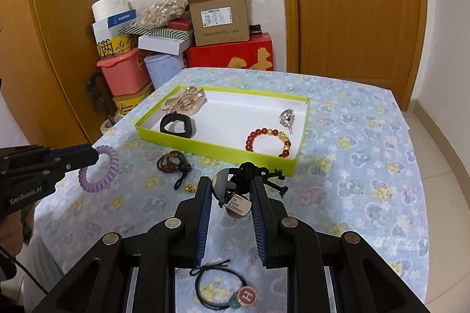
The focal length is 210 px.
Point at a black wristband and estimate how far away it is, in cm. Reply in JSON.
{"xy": [171, 117], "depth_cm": 35.9}
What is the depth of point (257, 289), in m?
0.154
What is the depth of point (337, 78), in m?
1.024
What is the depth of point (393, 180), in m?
0.214
